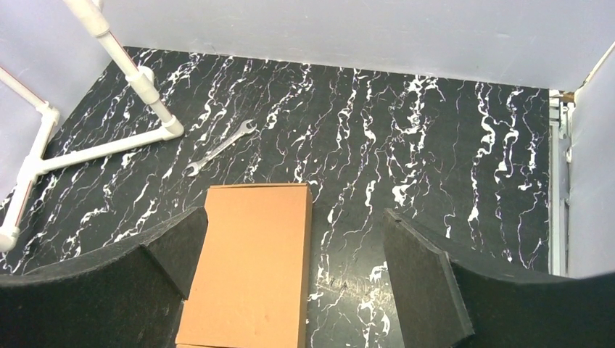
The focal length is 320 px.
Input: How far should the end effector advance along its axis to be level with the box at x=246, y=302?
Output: roughly 7.5 cm
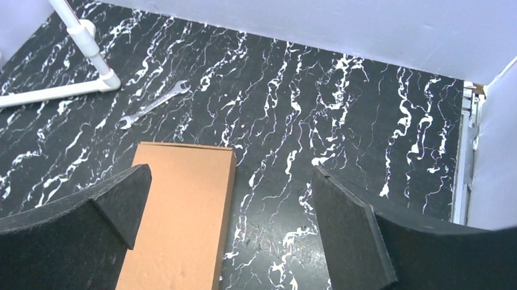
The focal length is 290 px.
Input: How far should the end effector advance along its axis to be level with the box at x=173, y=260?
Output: roughly 5.9 cm
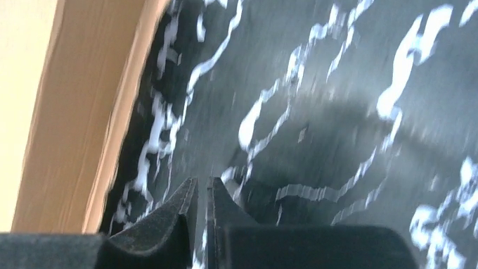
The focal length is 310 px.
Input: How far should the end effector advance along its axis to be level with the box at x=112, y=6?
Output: roughly 7.7 cm
